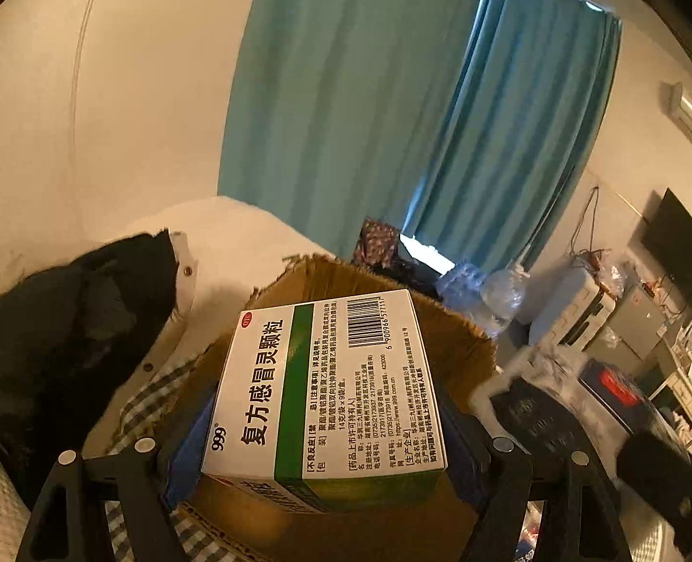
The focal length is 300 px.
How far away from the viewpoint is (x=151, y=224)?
1.521 ft

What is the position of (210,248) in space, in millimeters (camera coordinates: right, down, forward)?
(-230, -60, 470)

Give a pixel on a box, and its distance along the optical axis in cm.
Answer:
(325, 390), 8.5 cm

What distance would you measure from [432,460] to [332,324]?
0.193 ft

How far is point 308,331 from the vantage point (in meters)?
0.105

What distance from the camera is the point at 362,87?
0.861 m

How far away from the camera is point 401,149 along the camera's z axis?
147.1 cm

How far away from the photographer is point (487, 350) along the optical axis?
10.71 inches

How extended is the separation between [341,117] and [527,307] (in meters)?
1.644

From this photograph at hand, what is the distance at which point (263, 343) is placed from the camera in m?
0.104

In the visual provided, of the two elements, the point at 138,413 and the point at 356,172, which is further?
the point at 356,172

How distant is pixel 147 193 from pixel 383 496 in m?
0.588

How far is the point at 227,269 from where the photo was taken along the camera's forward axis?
1.459 feet

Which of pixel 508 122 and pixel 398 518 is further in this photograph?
pixel 508 122

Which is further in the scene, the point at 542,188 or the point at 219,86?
the point at 542,188

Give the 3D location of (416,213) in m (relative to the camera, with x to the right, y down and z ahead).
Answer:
(0.498, -0.477, 2.008)

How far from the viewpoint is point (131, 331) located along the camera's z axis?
0.949 feet

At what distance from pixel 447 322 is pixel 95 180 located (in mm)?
558
